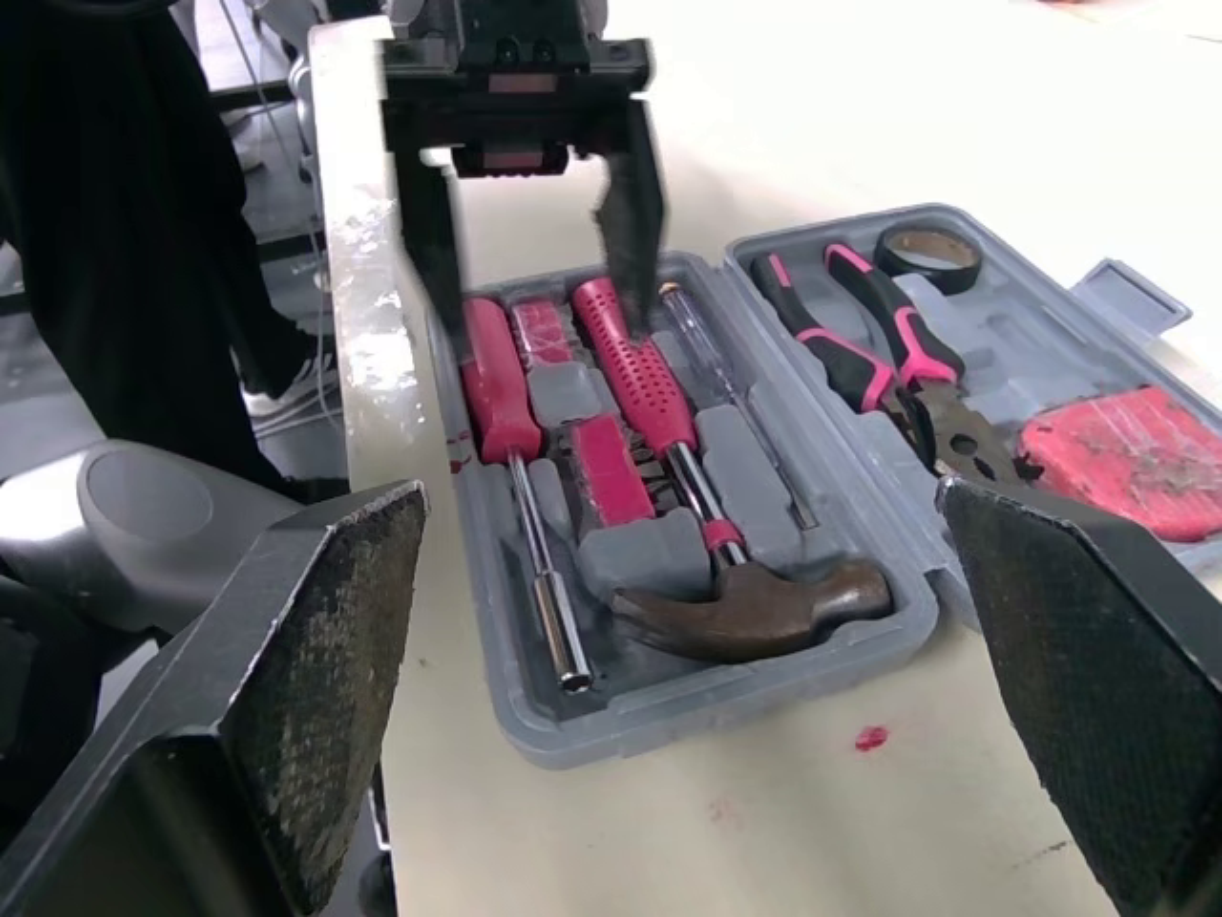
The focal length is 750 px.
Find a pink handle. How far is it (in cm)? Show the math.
Location: (652, 400)
Opposite edges: (609, 381), (660, 355)
Span in the image = √((660 − 609)² + (381 − 355)²) = 57 px
Actual span ≈ 2.1 cm
Distance from the camera = focal length × actual span ÷ span in the image = 750 × 2.1 ÷ 57 = 27.6 cm
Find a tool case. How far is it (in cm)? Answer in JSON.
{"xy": [1041, 344], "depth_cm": 27.6}
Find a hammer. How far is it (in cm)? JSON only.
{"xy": [760, 616], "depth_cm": 20.1}
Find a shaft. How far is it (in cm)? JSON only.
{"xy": [554, 602], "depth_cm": 20.6}
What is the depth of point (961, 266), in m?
0.306
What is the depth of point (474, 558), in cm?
22.3
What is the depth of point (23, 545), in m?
0.312
